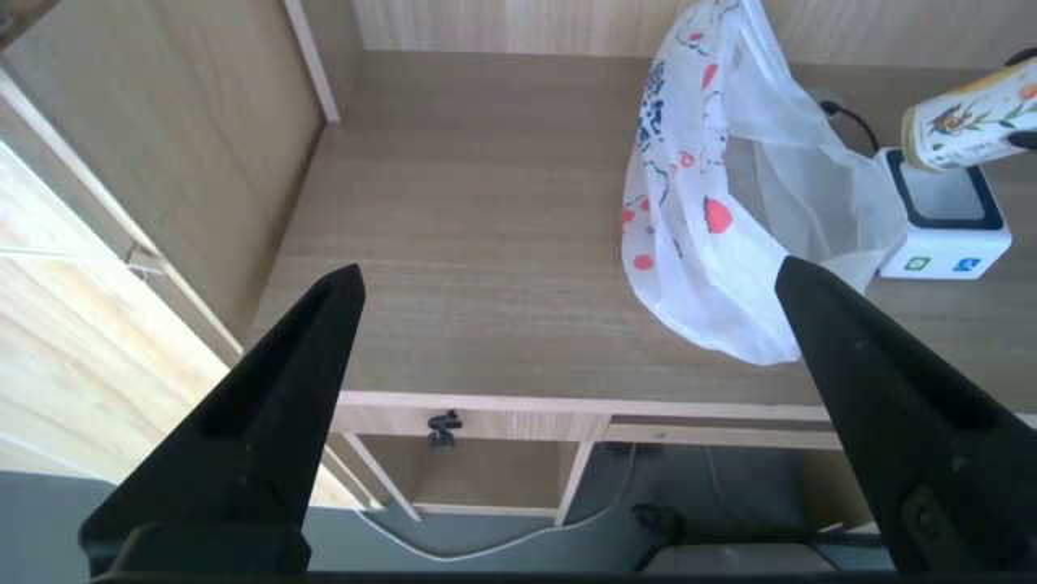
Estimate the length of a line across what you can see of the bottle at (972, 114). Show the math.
True size ≈ 6.4 cm
Edge pixels: (964, 86), (985, 161)
Size in pixels = √((985 - 964)² + (161 - 86)²) = 78 px
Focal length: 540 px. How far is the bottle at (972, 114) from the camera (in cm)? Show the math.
Distance = focal length · true size / size in pixels = 540 · 6.4 / 78 = 44.3 cm
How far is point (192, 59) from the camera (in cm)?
39.5
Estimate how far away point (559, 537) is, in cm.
104.9
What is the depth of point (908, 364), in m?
0.09
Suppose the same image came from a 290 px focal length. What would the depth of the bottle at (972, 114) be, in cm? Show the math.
Distance = focal length · true size / size in pixels = 290 · 6.4 / 78 = 23.8 cm
